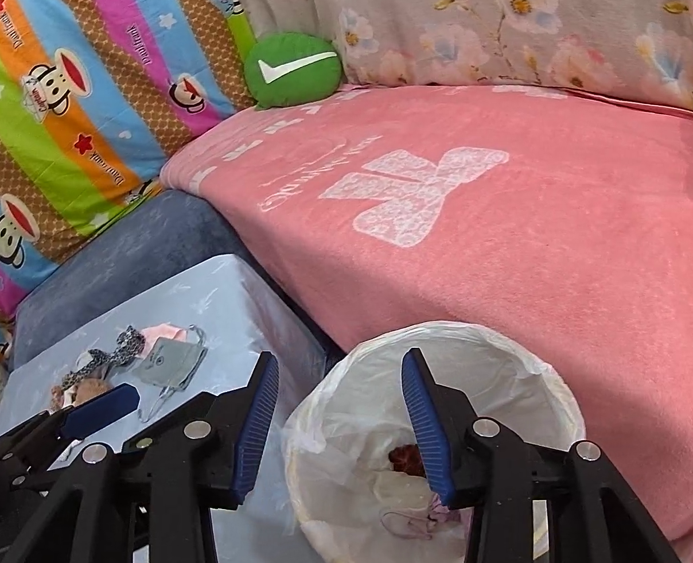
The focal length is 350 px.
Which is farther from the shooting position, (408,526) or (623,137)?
(623,137)

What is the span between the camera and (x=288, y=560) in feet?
0.714

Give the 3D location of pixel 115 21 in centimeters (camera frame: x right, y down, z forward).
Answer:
(-69.1, -78.0, 67.8)

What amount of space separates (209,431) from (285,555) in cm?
23.7

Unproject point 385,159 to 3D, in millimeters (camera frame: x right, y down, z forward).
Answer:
(67, -209, 587)

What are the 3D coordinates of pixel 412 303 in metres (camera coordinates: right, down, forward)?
(0.071, 0.024, 0.380)

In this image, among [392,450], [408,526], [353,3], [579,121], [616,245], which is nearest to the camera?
[616,245]

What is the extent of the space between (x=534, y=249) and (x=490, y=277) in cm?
6.6

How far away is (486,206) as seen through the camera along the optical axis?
41.9 cm

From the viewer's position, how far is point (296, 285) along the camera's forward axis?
0.621m

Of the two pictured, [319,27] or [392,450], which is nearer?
[392,450]

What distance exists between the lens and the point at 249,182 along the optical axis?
2.215 feet

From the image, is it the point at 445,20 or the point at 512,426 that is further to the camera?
the point at 445,20

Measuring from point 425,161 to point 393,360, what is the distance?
34.1 cm

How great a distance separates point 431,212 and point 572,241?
0.596 ft

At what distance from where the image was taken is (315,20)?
100.7 centimetres

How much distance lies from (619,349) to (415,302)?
0.710 ft

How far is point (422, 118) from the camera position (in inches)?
27.19

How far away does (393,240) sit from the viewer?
16.33 inches

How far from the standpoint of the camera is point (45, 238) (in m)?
0.795

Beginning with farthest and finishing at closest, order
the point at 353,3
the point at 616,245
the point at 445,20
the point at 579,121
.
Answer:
the point at 353,3 → the point at 445,20 → the point at 579,121 → the point at 616,245

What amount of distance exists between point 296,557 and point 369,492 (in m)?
0.193

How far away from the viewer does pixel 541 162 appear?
0.454 metres
